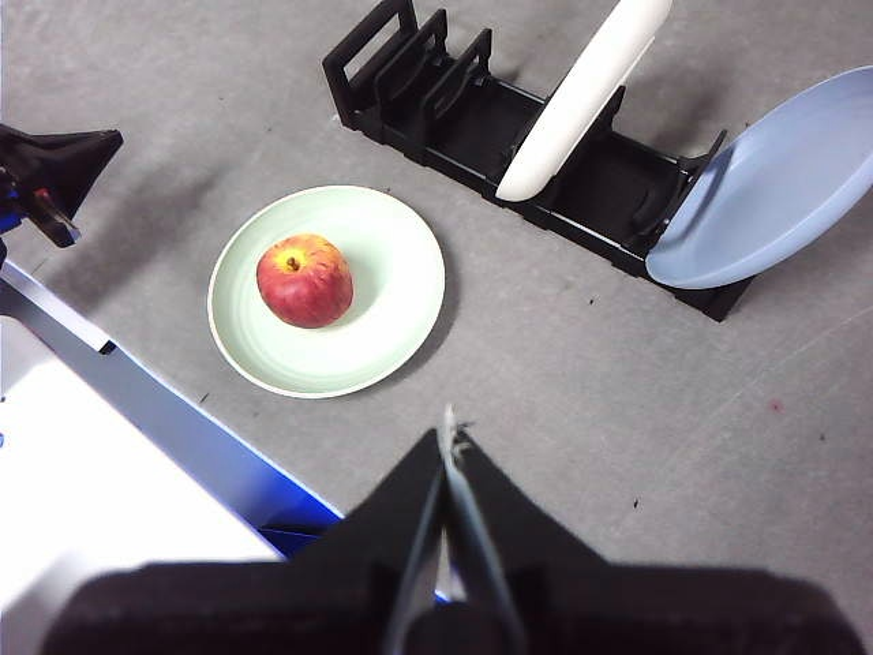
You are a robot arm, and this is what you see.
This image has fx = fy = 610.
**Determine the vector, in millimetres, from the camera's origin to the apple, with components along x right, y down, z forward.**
[-108, -35, 467]

